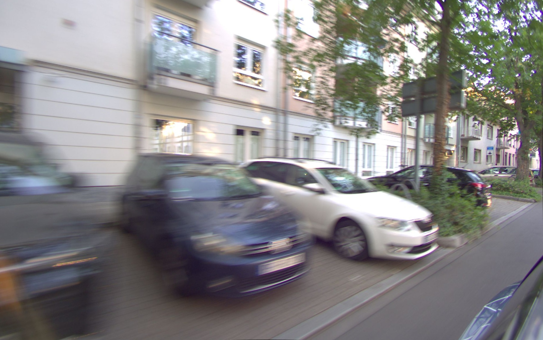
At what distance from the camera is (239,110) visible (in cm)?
1005

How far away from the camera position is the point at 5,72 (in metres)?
6.38

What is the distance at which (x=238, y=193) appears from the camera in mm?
3875

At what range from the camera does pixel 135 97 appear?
25.4 ft

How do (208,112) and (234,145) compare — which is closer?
(208,112)

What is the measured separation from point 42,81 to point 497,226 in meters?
11.5

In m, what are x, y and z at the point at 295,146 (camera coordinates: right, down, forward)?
(1.24, -0.85, 12.33)

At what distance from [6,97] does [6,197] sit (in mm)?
6921

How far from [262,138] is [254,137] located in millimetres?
342

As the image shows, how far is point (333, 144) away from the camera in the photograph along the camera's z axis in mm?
14173

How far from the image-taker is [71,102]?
682cm

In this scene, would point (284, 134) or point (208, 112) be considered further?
point (284, 134)

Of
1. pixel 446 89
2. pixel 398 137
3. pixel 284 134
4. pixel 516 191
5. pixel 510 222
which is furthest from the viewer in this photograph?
pixel 398 137

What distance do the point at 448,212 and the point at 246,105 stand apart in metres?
6.98

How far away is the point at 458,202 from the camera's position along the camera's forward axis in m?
6.88

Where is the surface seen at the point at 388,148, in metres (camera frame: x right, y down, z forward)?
(7.43, -1.09, 17.30)

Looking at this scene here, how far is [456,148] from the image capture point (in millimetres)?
26103

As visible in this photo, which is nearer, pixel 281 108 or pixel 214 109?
pixel 214 109

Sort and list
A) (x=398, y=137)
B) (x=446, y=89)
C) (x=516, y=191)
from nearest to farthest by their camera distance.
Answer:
(x=446, y=89)
(x=516, y=191)
(x=398, y=137)

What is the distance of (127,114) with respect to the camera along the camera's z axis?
7636mm

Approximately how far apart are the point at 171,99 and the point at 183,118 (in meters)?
0.67

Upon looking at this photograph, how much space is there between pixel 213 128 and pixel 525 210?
1145 cm

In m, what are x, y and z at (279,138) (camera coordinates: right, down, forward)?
(0.48, -1.10, 11.30)
